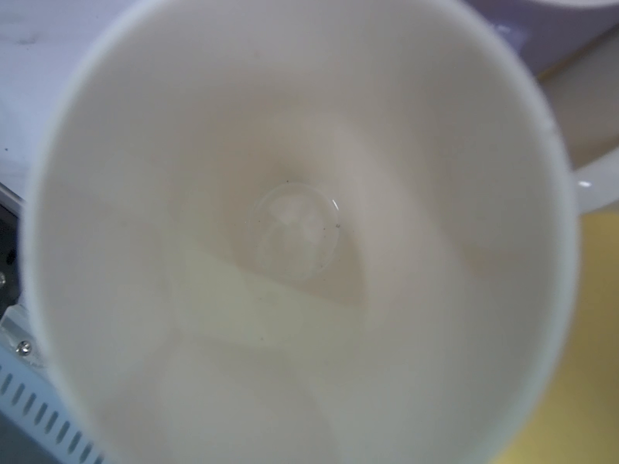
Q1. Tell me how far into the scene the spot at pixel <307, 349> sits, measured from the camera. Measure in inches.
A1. 4 inches.

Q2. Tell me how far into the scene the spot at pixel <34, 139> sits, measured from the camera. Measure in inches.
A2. 7 inches.

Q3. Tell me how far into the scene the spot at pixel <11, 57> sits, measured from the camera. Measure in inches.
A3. 7 inches.

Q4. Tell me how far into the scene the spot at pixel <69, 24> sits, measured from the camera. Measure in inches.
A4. 7 inches.

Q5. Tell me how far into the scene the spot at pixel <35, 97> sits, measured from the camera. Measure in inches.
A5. 7 inches.

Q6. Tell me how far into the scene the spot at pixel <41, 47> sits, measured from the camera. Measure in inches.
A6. 7 inches.

